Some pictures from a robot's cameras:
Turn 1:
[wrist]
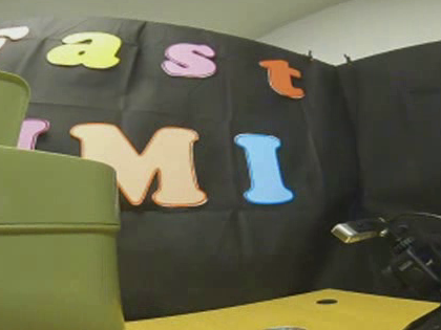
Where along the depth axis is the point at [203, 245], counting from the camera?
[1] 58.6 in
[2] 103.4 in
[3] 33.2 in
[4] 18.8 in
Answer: 3
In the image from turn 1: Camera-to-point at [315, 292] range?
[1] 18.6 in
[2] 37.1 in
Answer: 2
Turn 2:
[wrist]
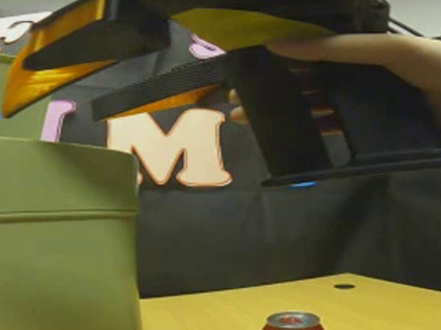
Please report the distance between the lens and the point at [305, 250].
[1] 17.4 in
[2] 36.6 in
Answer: 2
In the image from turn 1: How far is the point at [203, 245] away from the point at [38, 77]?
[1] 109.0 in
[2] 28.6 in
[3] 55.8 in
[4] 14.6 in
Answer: 2
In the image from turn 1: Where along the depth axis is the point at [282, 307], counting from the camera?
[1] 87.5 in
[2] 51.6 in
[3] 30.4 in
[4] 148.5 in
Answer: 3
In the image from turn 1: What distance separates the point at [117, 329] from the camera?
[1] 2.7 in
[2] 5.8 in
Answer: 2
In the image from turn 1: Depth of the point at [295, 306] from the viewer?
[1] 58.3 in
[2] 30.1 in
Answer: 2
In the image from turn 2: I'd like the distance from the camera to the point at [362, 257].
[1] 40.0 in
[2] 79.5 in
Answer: 1
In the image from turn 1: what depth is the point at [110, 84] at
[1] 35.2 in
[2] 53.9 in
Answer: 1
